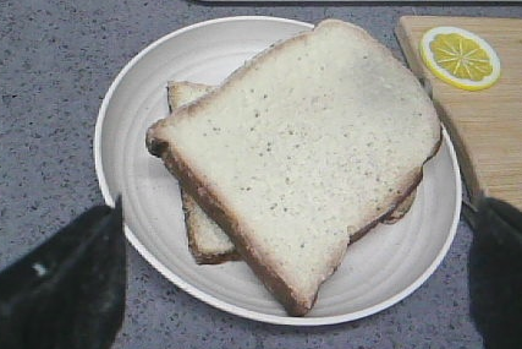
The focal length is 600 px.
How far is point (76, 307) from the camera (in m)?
0.085
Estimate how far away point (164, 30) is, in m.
0.400
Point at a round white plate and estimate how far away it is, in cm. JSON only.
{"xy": [385, 265], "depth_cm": 31.4}
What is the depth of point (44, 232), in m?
0.290
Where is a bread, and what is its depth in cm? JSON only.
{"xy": [307, 146], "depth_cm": 30.0}
